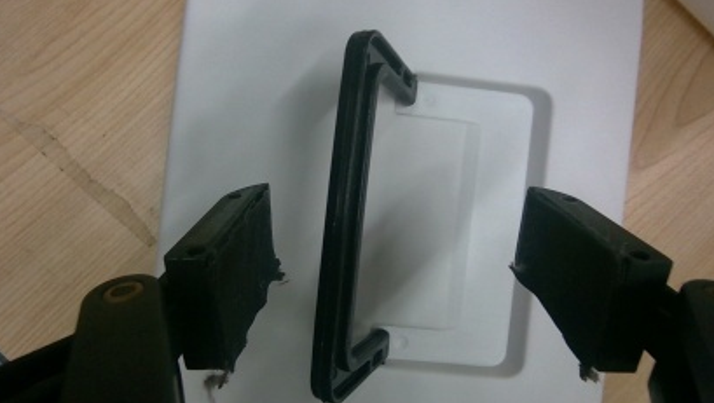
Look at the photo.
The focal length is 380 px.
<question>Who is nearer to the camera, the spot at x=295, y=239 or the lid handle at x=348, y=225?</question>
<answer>The lid handle at x=348, y=225</answer>
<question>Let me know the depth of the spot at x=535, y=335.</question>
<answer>14.8 cm</answer>
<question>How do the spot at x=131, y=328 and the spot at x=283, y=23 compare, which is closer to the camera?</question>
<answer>The spot at x=131, y=328</answer>
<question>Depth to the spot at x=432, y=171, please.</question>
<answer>14.8 cm</answer>
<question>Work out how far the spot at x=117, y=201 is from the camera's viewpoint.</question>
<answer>17.1 cm</answer>
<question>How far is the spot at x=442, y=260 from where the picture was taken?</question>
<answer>14.9 cm</answer>
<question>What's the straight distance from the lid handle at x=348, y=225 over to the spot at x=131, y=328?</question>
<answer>5.4 cm</answer>
